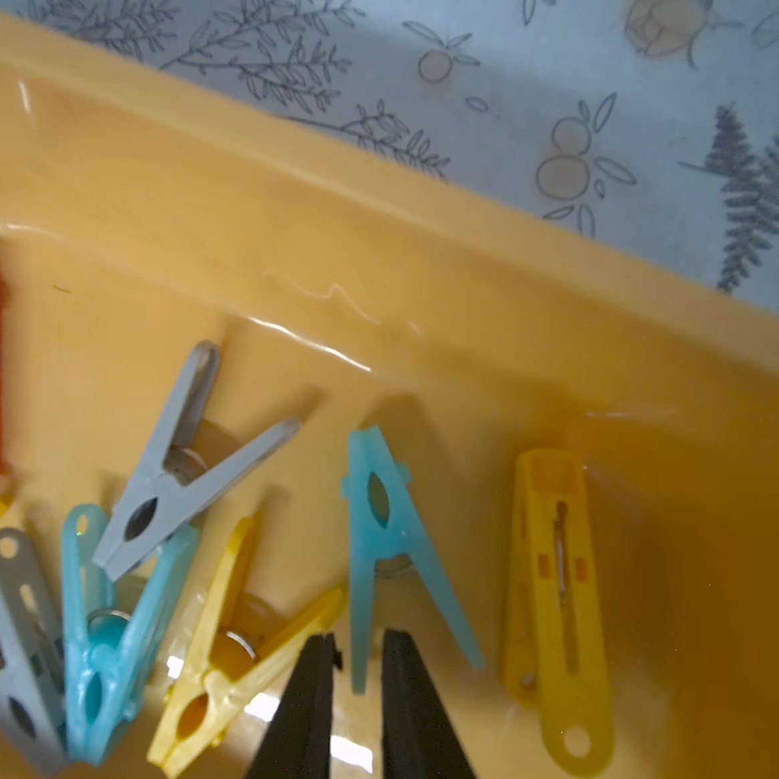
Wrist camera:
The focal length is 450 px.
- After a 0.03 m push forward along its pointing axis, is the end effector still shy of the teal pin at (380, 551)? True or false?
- false
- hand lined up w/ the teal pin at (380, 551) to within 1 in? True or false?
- true
